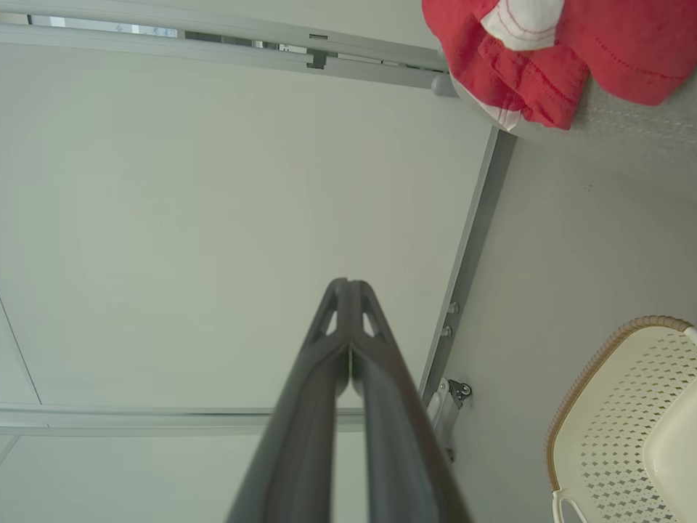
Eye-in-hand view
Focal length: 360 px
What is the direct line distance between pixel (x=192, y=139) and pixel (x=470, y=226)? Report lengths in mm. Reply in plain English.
Somewhere around 688 mm.
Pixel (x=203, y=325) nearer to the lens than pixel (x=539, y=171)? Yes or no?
No.
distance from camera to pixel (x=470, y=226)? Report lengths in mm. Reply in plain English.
Around 917 mm.
